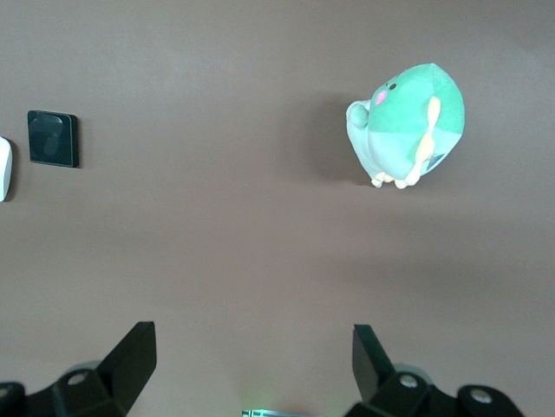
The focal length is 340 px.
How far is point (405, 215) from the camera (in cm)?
55.6
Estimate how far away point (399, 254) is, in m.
0.57
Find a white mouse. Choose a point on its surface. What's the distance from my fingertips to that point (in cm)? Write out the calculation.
Where the fingertips would meet: pixel (257, 332), depth: about 16.4 cm
White mouse: pixel (6, 156), depth: about 54.4 cm
Forward = object depth - fingertip depth = 54.4 - 16.4 = 38.0 cm
Right of the fingertips: about -43.7 cm
Down from the fingertips: about -14.7 cm
Distance = sqrt(forward^2 + right^2 + down^2) = sqrt(38.0^2 + (-43.7)^2 + (-14.7)^2) = 59.7 cm
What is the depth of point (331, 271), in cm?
58.6
